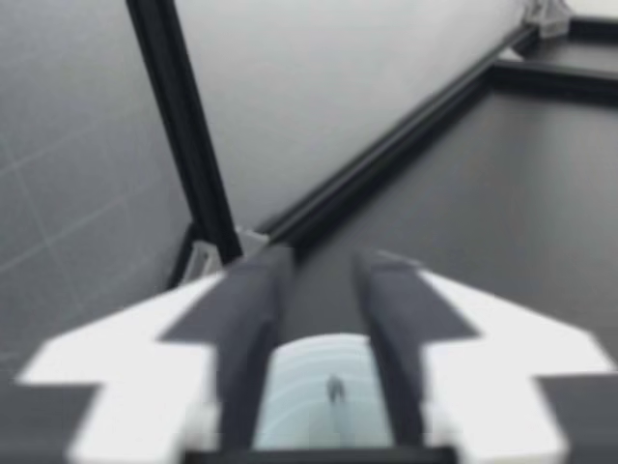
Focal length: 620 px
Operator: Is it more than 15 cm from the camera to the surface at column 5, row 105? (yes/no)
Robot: yes
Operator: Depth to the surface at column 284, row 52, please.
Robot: roughly 43.6 cm
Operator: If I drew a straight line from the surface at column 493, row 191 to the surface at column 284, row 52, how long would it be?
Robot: roughly 19.7 cm
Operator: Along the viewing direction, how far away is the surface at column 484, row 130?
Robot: roughly 57.9 cm
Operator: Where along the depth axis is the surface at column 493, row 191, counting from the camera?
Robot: roughly 49.2 cm
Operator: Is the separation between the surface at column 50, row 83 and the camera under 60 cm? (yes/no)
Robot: yes
